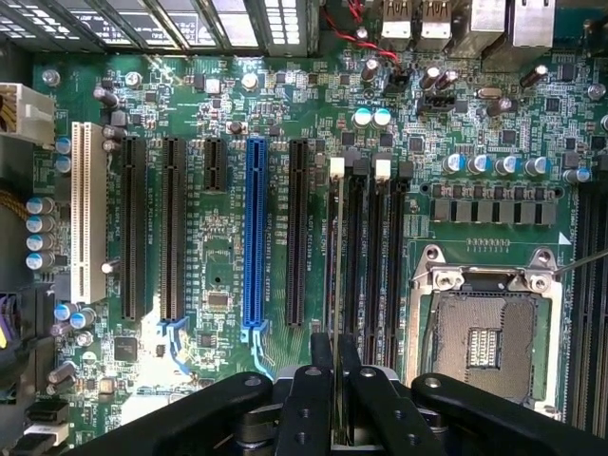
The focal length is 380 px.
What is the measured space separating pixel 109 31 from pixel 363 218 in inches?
5.71

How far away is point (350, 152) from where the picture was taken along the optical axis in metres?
0.184

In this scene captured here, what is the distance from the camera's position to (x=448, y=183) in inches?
7.29

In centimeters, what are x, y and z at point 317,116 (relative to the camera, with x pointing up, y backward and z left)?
(5.8, -18.5, -0.7)

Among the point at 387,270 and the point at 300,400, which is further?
the point at 387,270

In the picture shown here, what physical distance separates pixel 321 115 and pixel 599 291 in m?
0.165

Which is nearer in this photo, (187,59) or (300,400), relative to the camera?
(300,400)

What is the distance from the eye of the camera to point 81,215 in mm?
176

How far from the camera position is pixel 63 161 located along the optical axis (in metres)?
0.180

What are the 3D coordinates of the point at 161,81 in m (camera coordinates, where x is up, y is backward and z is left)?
(0.076, -0.186, 0.071)

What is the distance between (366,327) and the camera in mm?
187

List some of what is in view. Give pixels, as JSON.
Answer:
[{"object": "ram", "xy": [337, 284]}]

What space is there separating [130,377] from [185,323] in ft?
0.140

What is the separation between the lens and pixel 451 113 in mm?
184

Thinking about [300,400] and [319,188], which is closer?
[300,400]

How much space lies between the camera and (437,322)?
18.7cm

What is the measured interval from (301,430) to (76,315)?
0.502 ft

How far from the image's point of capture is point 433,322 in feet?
0.613
